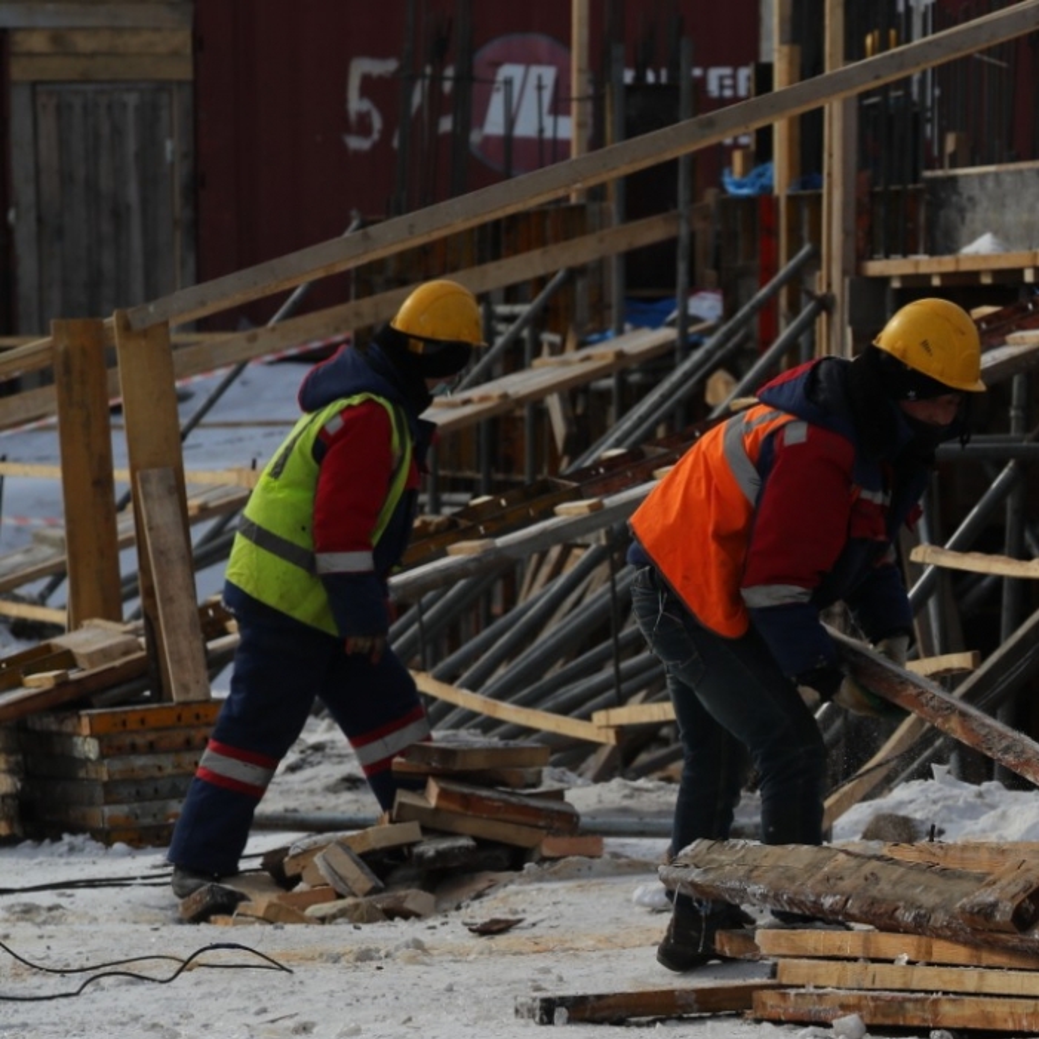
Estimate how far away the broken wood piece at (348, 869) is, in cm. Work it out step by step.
Edge pixels: (324, 847), (367, 896)
Physical span ~ 21.6 cm
Span in the image = sqrt((367 - 324)**2 + (896 - 847)**2) = 65 px
Focal length ~ 5180 px
Distance = focal length * physical span / span in the image = 5180 * 21.6 / 65 = 1721.4 cm
